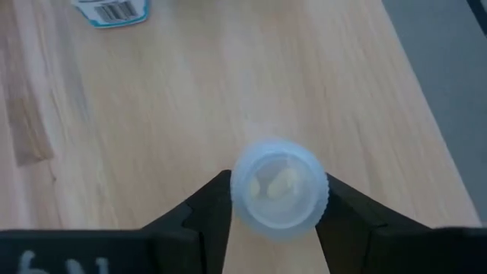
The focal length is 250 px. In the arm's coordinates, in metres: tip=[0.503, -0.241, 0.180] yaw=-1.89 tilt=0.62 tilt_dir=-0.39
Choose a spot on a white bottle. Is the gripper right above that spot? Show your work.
White bottle: at (112, 11)
Going straight down, the gripper lands at: (269, 180)
Error right in the picture: about -0.088 m
Error up in the picture: about 0.096 m
Picture right, in the arm's axes = (cos(yaw), sin(yaw)) = (cos(-1.89), sin(-1.89)) = (-0.314, -0.949)
Picture up, in the arm's axes = (-sin(yaw), cos(yaw)) = (0.949, -0.314)
Move = error right * picture right + error up * picture up = -0.088 * (-0.314, -0.949) + 0.096 * (0.949, -0.314) = (0.119, 0.053) m
New position = tip + move = (0.503, -0.241) + (0.119, 0.053) = (0.622, -0.188) m
Distance to move = sqrt(0.119^2 + 0.053^2) = 0.130 m
Lined up (within 0.02 m)? 0.130 >= 0.02, so no
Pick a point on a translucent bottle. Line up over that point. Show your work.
Translucent bottle: at (279, 189)
Going straight down, the gripper lands at: (269, 180)
Error right in the picture: about -0.002 m
Error up in the picture: about -0.006 m
Picture right, in the arm's axes = (cos(yaw), sin(yaw)) = (cos(-1.89), sin(-1.89)) = (-0.314, -0.949)
Picture up, in the arm's axes = (-sin(yaw), cos(yaw)) = (0.949, -0.314)
Move = error right * picture right + error up * picture up = -0.002 * (-0.314, -0.949) + (-0.006) * (0.949, -0.314) = (-0.005, 0.004) m
New position = tip + move = (0.503, -0.241) + (-0.005, 0.004) = (0.498, -0.237) m
Distance to move = sqrt((-0.005)^2 + 0.004^2) = 0.006 m
Lined up to begin with (within 0.02 m)? 0.006 < 0.02, so yes
